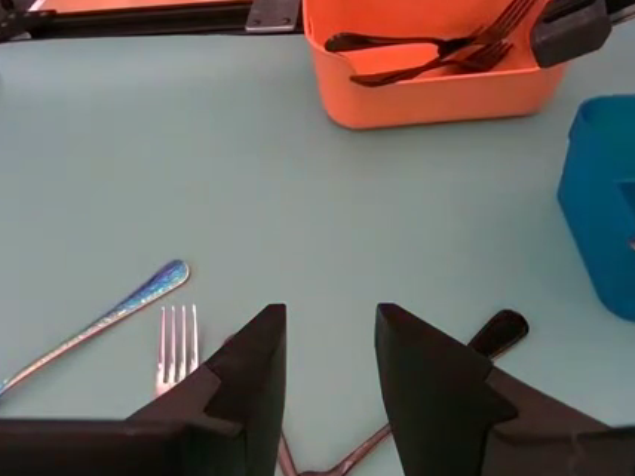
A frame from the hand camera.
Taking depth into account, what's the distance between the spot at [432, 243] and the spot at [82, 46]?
40.0 centimeters
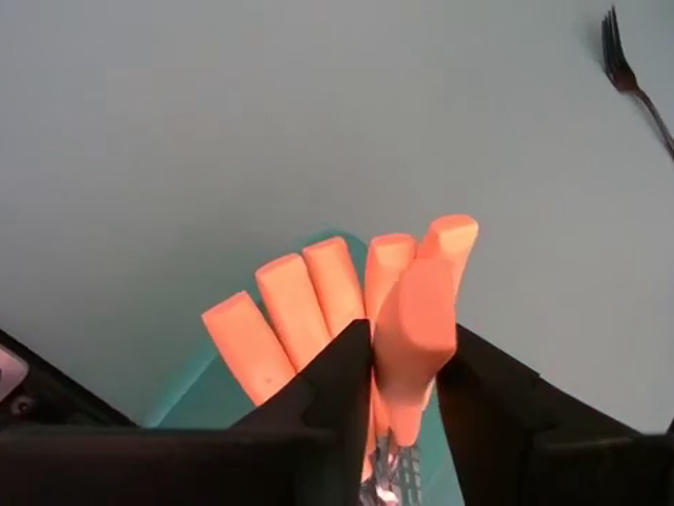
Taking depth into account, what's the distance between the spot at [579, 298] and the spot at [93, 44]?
35.0 centimeters
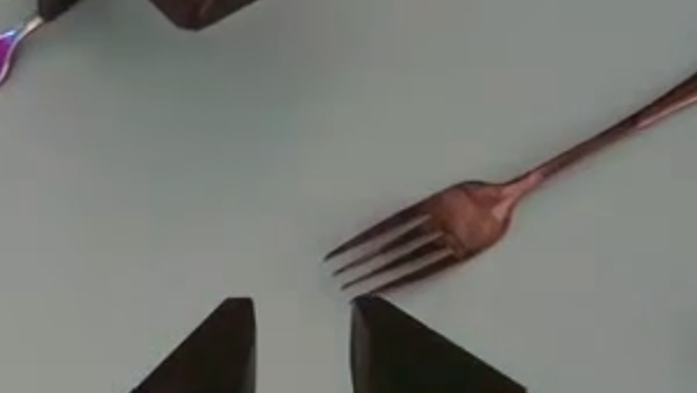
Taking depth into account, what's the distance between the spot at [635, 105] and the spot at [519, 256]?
7.2 centimeters
